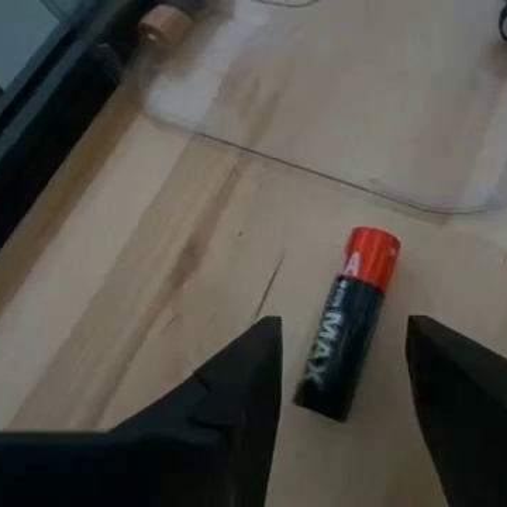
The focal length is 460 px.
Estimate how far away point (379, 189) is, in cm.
13.8
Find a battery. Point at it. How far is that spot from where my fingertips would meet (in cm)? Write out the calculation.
Where the fingertips would meet: at (341, 337), depth ≈ 11.0 cm
Battery: at (328, 382), depth ≈ 11.0 cm
Forward = object depth - fingertip depth = 11.0 - 11.0 = 0.0 cm
Right of the fingertips ≈ -0.3 cm
Down from the fingertips ≈ 1.1 cm
Total distance = sqrt(forward^2 + right^2 + down^2) = sqrt(0.0^2 + (-0.3)^2 + 1.1^2) = 1.1 cm
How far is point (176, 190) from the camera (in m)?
0.150
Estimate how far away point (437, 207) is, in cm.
13.2
